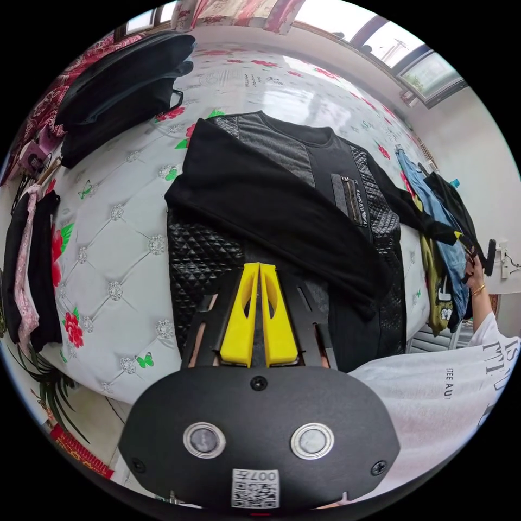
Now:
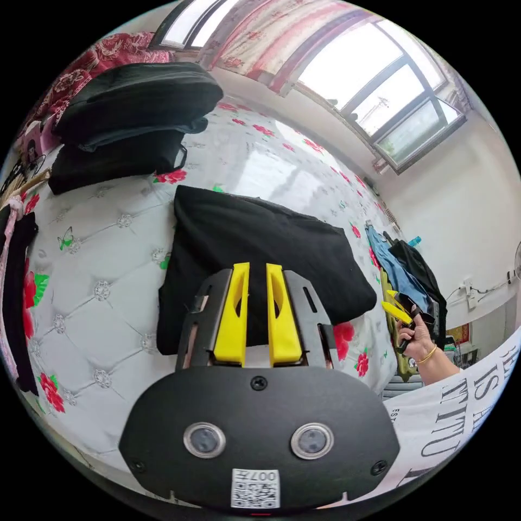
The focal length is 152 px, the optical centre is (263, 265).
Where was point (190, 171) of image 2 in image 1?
[188, 106]
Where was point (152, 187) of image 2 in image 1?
[154, 126]
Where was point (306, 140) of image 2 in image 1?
[317, 68]
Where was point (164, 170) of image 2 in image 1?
[162, 111]
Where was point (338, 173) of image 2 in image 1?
[360, 98]
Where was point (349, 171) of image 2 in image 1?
[374, 99]
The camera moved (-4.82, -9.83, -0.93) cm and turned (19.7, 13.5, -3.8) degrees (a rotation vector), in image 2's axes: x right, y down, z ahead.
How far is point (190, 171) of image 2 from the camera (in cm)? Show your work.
Match in image 1: (188, 106)
Lens distortion: too large to triangulate
Depth by eye ≈ 33.6 cm
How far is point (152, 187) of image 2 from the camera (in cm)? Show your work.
Match in image 1: (154, 126)
Lens distortion: too large to triangulate
Depth by eye ≈ 26.8 cm
